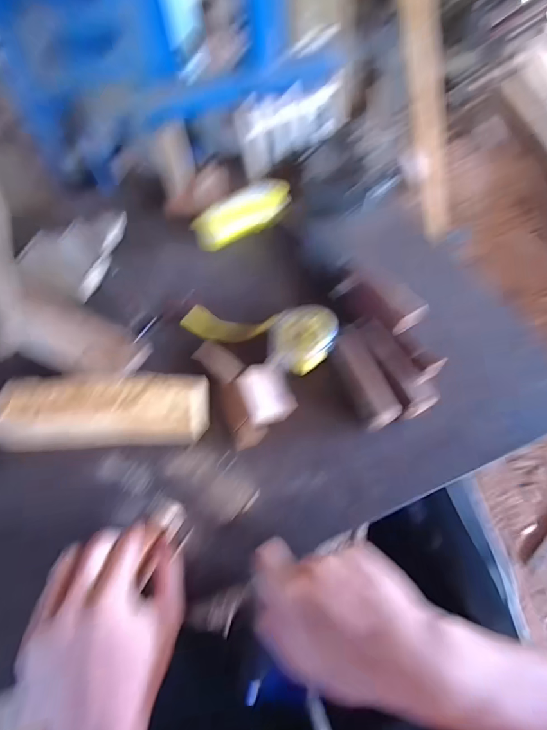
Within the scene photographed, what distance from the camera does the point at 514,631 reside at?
1.452 feet

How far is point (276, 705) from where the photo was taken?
0.46 meters

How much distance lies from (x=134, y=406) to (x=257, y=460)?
135 mm

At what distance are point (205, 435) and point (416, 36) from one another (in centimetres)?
114.9

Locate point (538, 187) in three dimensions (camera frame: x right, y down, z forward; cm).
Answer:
(105.8, -70.9, 151.5)

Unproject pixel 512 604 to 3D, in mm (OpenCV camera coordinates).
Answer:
(289, 290, 458)

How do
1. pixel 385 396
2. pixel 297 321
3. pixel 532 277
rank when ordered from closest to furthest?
pixel 385 396, pixel 297 321, pixel 532 277

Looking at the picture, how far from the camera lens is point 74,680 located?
0.24m

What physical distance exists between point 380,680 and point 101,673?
0.18m

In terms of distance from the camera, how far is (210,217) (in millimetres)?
538

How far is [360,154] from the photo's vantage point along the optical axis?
1.37 meters

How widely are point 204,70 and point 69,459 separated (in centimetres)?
73.6

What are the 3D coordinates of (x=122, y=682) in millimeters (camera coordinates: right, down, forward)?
(-100, 211, 251)

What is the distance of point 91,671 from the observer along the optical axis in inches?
9.71

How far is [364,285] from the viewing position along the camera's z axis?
0.47 meters

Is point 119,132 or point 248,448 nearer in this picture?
point 248,448

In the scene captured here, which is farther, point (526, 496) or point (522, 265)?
point (522, 265)

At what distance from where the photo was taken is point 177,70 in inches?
27.61

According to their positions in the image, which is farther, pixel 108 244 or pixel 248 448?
pixel 108 244

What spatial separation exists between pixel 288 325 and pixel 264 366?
0.06 metres

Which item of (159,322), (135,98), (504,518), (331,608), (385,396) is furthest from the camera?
(504,518)

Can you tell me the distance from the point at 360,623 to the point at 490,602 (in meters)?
0.29

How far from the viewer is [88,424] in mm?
382
